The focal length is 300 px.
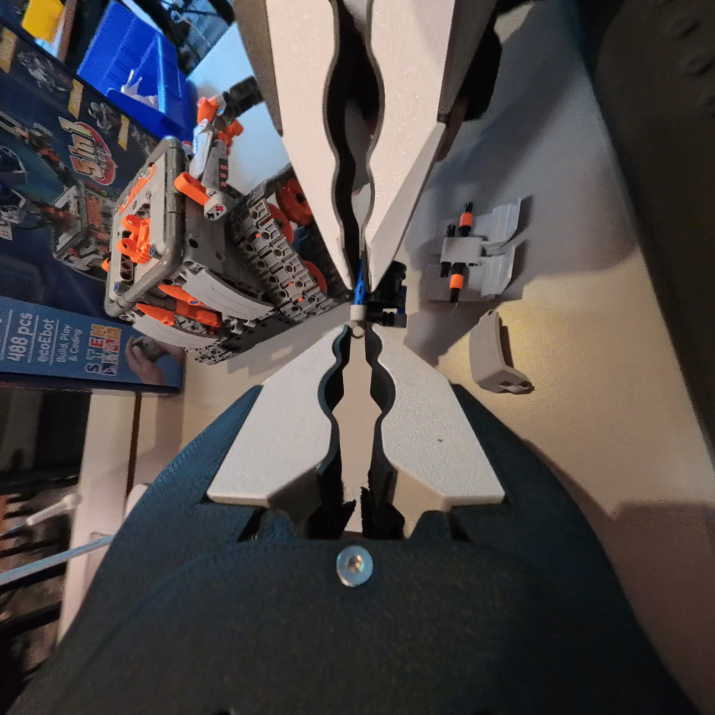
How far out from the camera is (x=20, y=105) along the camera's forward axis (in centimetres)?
26.4

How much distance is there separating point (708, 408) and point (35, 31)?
311.6 cm

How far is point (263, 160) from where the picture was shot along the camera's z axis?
331 millimetres

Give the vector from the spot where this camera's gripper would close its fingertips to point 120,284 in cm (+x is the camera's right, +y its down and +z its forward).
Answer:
(-15.1, -3.1, 4.0)

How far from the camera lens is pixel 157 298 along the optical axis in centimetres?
20.1

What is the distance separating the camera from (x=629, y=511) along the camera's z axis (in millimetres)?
131

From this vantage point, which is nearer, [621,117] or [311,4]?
[311,4]

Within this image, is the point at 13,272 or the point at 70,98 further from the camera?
the point at 70,98

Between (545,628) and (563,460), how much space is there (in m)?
0.128

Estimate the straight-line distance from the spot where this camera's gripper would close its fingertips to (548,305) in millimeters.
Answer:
104

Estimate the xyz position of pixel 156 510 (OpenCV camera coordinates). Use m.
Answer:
(-0.041, 0.031, 0.061)

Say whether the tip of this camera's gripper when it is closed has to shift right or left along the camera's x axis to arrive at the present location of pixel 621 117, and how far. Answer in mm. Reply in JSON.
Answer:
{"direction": "right", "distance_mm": 128}

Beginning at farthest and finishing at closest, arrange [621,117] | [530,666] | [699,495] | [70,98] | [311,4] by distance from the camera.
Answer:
1. [70,98]
2. [621,117]
3. [699,495]
4. [311,4]
5. [530,666]

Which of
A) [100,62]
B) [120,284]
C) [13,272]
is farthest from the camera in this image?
[100,62]

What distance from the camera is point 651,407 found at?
5.24 inches

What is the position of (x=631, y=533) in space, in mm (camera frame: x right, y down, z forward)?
(119, 76, 130)

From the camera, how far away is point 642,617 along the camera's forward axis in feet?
0.407

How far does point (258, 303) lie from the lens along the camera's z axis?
0.648 feet

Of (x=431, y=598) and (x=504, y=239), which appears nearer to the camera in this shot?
(x=431, y=598)

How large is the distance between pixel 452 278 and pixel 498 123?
0.362 feet

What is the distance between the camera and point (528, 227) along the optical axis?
17.3 cm

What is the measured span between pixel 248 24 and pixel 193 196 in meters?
0.092

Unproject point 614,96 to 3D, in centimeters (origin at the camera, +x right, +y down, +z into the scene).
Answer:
(12.7, -12.9, 14.8)

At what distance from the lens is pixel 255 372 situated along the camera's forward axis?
0.282 meters

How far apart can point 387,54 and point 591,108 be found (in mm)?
146

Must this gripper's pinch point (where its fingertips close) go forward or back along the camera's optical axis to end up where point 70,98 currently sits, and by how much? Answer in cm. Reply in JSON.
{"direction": "forward", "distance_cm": 14.8}

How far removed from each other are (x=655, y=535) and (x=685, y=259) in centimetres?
11.5
